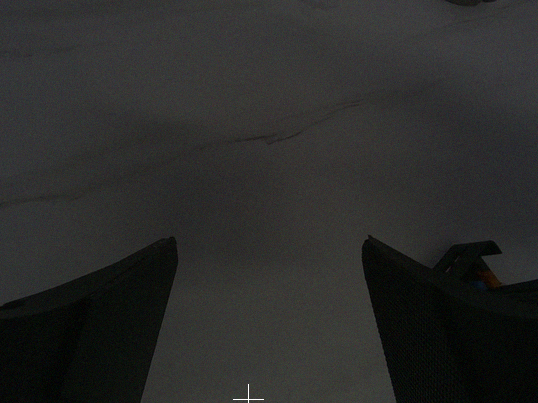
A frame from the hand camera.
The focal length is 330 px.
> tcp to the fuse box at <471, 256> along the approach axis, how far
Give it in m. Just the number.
0.043
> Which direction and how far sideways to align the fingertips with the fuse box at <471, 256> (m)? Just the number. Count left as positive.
-0.157
